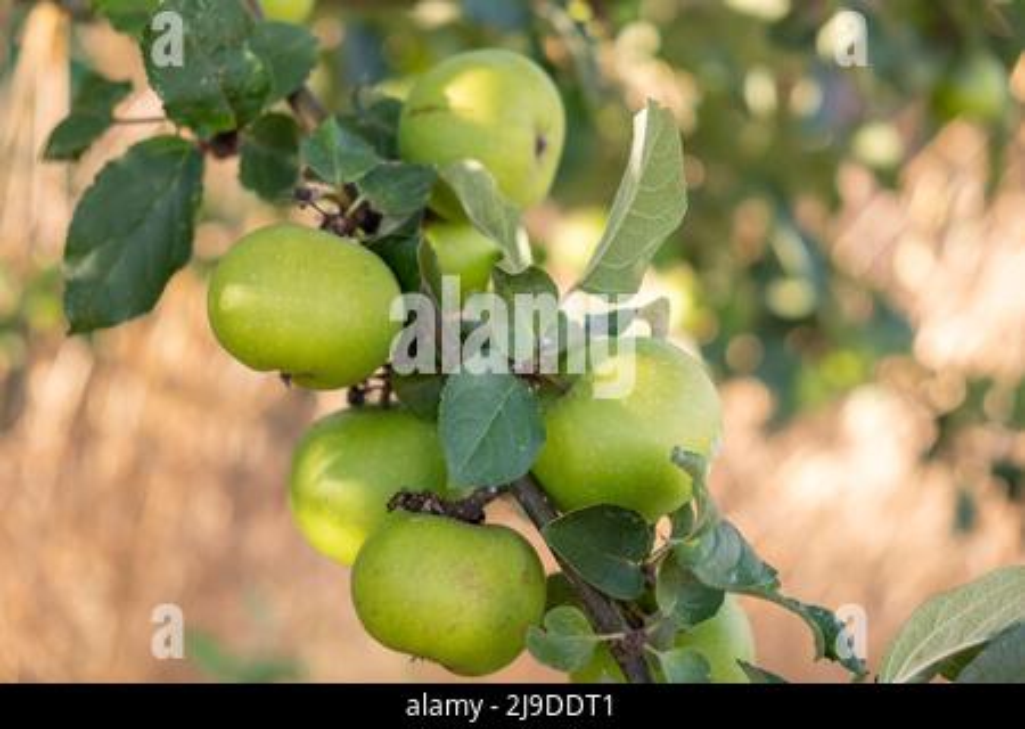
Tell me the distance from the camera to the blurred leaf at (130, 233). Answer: 90.8 cm.
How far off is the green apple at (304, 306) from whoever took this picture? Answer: 78.2 cm.
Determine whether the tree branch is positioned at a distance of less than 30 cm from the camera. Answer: No.
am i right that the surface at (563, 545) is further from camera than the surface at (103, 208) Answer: No.
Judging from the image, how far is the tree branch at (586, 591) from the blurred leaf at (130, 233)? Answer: 24.5 cm.
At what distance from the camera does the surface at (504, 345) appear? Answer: 78.4 cm.
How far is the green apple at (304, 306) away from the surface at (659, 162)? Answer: 12.6 cm.
